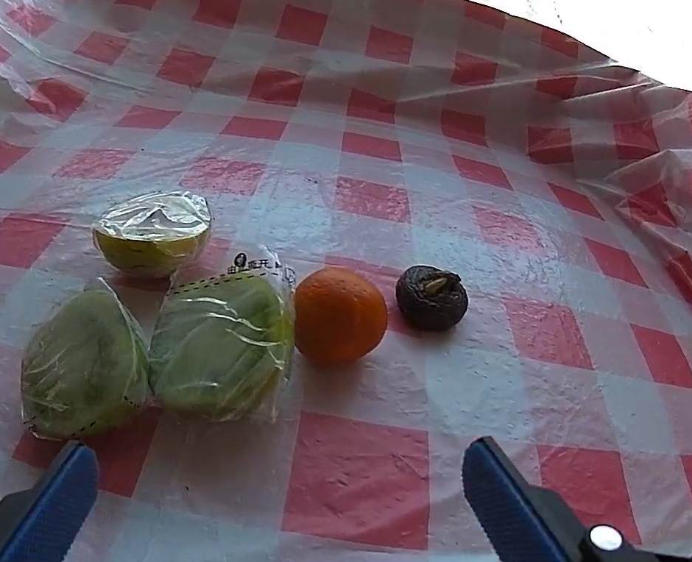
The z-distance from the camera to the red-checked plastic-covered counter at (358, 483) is 0.165 m.
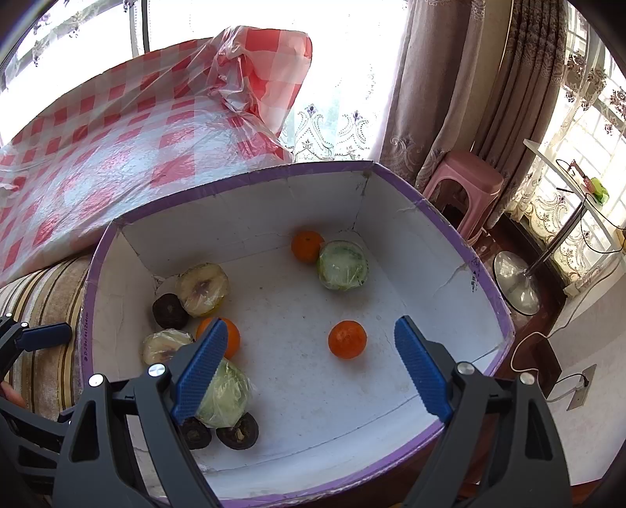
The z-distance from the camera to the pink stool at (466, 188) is 0.812 m.
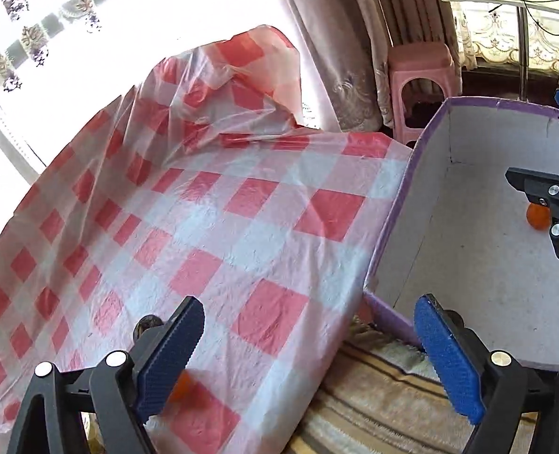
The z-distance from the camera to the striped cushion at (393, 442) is 0.131 m.
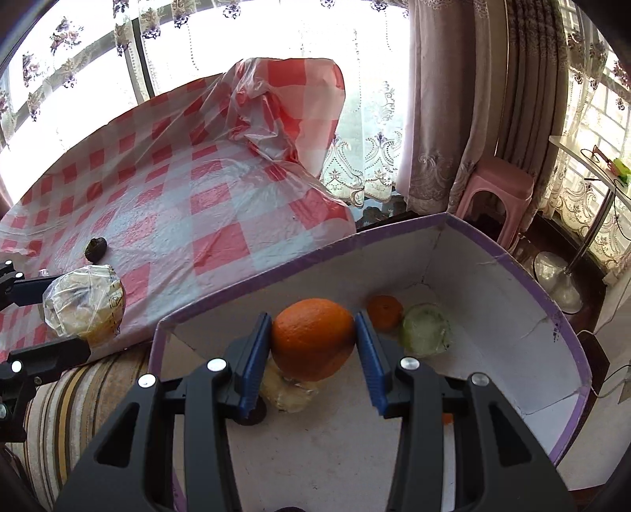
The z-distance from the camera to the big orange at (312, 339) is 0.102 m.
